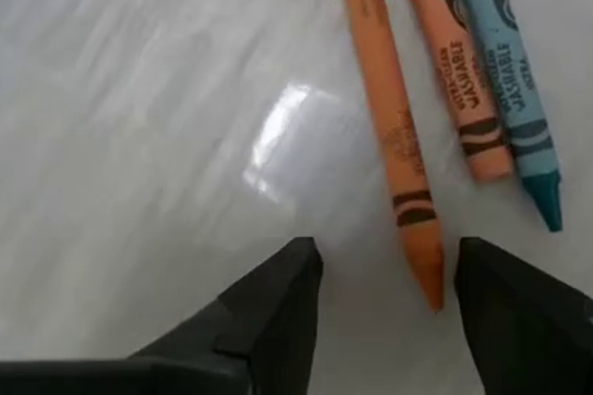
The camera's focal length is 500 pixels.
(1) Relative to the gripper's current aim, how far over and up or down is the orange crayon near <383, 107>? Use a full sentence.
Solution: Pointing the fingers straight at the orange crayon near <383, 107> calls for a shift of 0.2 centimeters left and 3.3 centimeters up.
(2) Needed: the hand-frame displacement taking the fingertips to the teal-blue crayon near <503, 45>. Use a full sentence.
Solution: The move that takes the tool tip to the teal-blue crayon near <503, 45>, in its own frame, is 2.3 centimeters right, 4.5 centimeters up and 0.7 centimeters forward.
